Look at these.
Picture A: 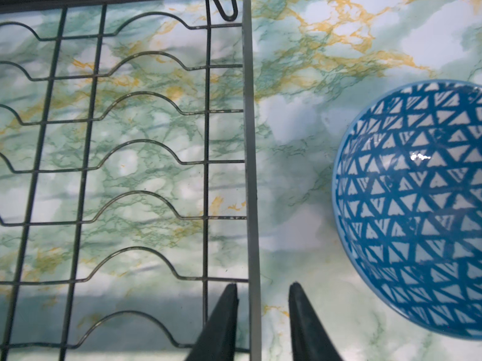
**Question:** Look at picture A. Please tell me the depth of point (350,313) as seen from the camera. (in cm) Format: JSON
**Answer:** {"estimate_cm": 14.0}

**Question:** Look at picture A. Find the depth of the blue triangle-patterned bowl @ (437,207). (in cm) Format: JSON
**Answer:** {"estimate_cm": 13.6}

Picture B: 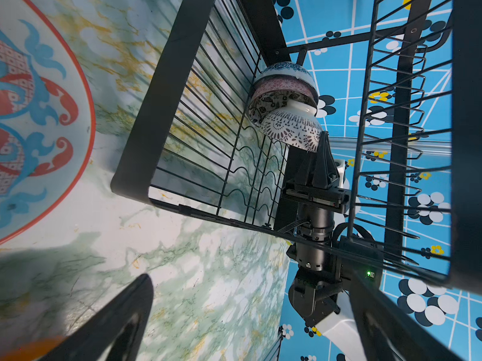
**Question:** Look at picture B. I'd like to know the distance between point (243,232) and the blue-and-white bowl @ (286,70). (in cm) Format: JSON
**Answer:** {"estimate_cm": 30.2}

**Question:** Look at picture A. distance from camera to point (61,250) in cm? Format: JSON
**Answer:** {"estimate_cm": 17.0}

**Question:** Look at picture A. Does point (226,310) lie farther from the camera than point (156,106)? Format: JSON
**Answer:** {"estimate": false}

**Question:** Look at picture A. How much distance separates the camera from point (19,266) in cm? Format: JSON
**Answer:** {"estimate_cm": 17.2}

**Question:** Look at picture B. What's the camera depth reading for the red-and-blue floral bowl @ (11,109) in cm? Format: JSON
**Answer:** {"estimate_cm": 12.5}

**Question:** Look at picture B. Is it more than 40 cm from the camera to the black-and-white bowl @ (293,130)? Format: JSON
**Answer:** {"estimate": false}

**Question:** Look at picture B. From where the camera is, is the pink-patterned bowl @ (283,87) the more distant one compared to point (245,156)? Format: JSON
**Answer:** {"estimate": false}

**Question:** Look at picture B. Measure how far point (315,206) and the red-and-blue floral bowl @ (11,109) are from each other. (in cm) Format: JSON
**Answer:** {"estimate_cm": 30.7}

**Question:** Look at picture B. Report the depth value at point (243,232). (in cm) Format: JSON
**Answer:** {"estimate_cm": 43.6}

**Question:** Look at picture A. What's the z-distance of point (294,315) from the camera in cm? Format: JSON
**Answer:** {"estimate_cm": 7.4}

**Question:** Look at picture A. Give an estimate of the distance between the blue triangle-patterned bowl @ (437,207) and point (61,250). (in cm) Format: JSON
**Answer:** {"estimate_cm": 27.9}

